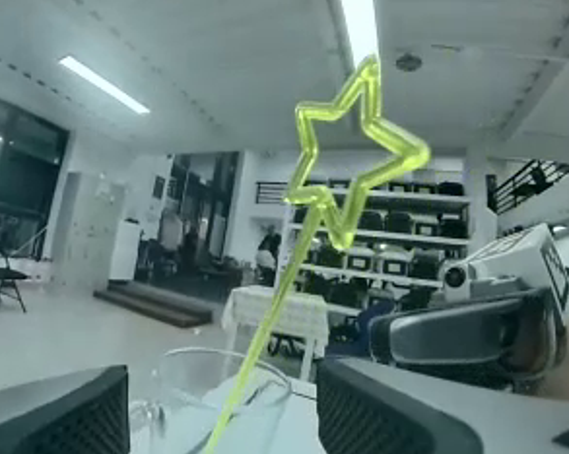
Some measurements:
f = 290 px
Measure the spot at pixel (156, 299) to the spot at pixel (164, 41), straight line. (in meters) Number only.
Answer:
3.49
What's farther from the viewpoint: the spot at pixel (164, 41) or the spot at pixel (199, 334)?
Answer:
spot at pixel (199, 334)
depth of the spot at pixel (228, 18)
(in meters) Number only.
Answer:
2.16
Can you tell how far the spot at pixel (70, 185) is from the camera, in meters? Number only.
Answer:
3.59
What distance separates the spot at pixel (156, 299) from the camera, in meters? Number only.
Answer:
4.09
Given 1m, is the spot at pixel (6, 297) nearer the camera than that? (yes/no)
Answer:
No
